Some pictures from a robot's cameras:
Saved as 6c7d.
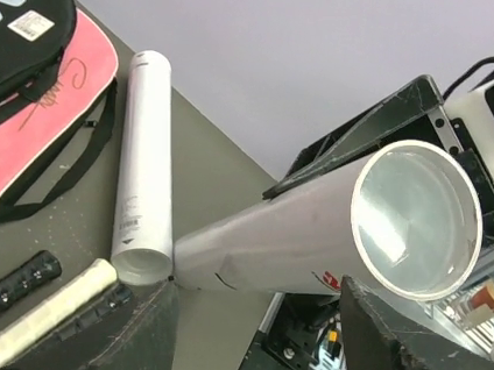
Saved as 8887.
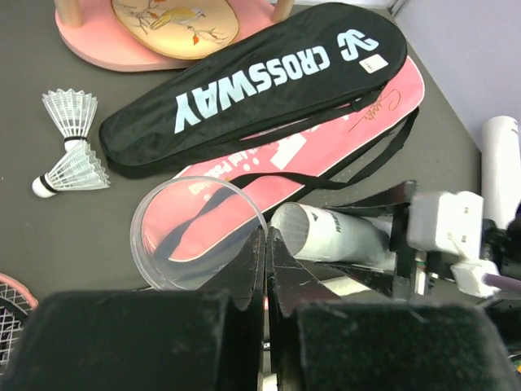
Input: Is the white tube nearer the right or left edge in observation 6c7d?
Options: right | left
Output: left
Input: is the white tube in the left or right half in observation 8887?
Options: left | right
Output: right
